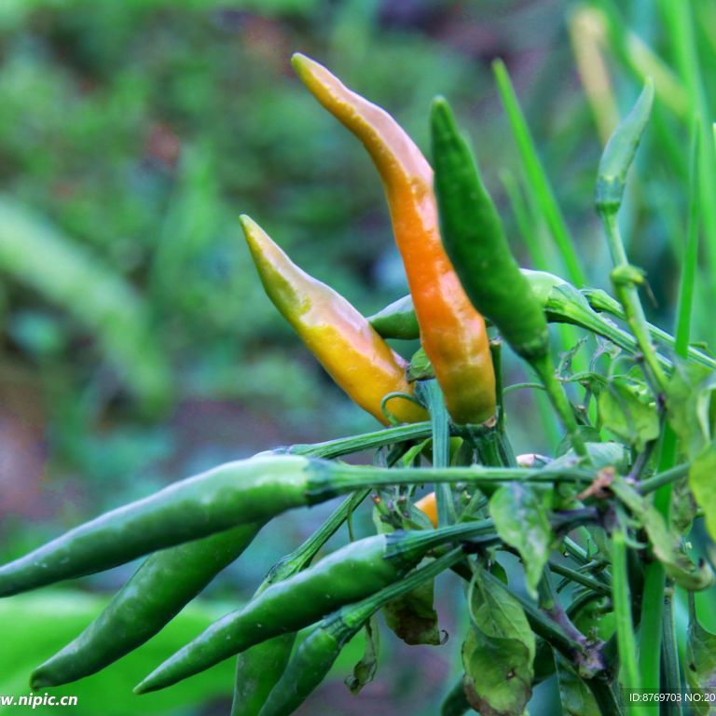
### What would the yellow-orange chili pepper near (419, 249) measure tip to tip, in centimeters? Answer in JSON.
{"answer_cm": 6.6}

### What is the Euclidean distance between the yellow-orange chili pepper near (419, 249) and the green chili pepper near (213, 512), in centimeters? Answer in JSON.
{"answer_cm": 5.9}

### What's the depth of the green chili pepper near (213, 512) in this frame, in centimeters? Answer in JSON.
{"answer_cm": 20.9}

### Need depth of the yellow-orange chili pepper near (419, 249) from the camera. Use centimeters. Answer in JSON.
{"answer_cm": 24.0}

